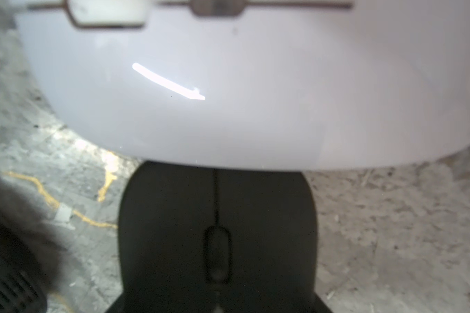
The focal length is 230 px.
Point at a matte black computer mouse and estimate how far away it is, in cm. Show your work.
Pixel: (216, 306)
Edges: (121, 265), (315, 265)
Span in pixels = 315 - 121 = 194 px
True span ≈ 5.6 cm
Distance = focal length · true span / span in pixels = 230 · 5.6 / 194 = 6.6 cm
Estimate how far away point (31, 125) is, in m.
0.07
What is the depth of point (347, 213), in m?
0.08
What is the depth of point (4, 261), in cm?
7.6
